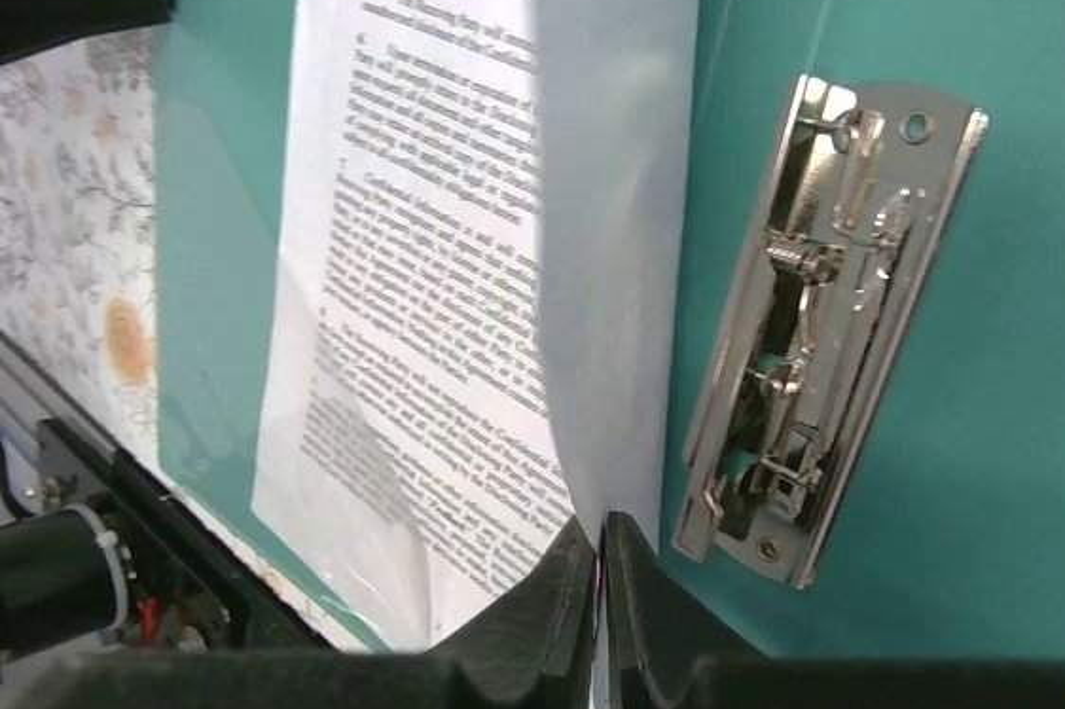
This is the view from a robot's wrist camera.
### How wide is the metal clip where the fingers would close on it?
3.5 centimetres

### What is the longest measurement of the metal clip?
9.9 centimetres

